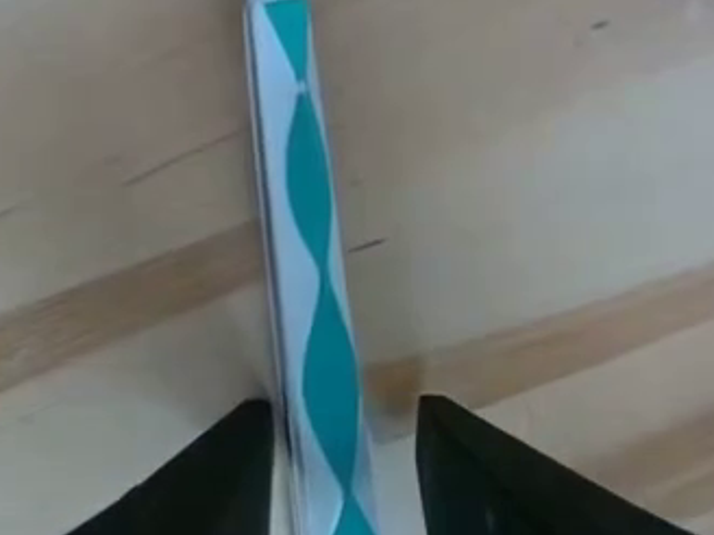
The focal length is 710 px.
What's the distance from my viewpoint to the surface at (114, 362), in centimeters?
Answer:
Around 8.7 cm.
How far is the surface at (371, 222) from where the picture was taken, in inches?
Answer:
About 3.6 in from the camera.
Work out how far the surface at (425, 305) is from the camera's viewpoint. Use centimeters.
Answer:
Roughly 9.6 cm.
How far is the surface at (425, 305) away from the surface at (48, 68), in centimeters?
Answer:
I get 5.5 cm.
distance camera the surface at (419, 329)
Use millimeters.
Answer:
Approximately 97 mm.
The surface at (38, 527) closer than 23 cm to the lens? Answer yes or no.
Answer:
yes
